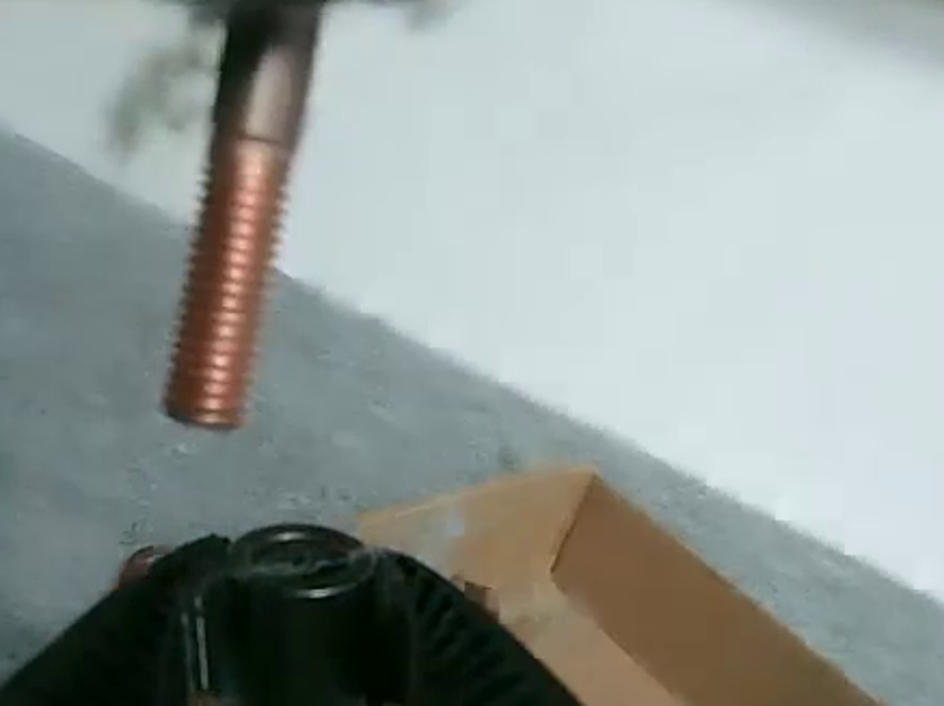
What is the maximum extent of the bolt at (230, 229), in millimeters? It's 46 millimeters long.
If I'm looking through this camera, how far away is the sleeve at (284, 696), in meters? It's roughly 0.114 meters from the lens.
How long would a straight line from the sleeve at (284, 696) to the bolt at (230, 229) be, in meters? Around 0.054 meters.
